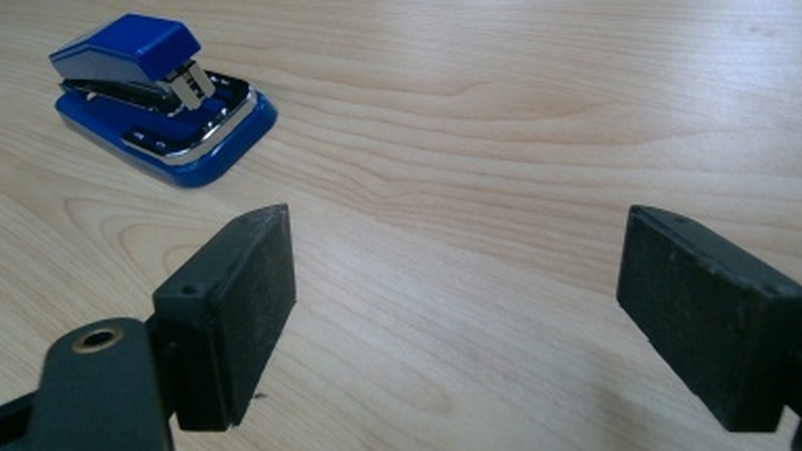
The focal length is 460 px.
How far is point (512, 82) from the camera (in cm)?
20.3
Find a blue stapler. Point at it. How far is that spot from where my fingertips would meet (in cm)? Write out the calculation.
Where the fingertips would meet: pixel (456, 234), depth: about 11.2 cm
Blue stapler: pixel (172, 113), depth: about 20.5 cm
Ahead = object depth - fingertip depth = 20.5 - 11.2 = 9.3 cm
Right of the fingertips: about -12.2 cm
Down from the fingertips: about -5.0 cm
Total distance = sqrt(ahead^2 + right^2 + down^2) = sqrt(9.3^2 + (-12.2)^2 + (-5.0)^2) = 16.1 cm
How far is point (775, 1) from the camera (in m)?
0.203
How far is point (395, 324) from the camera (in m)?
0.139
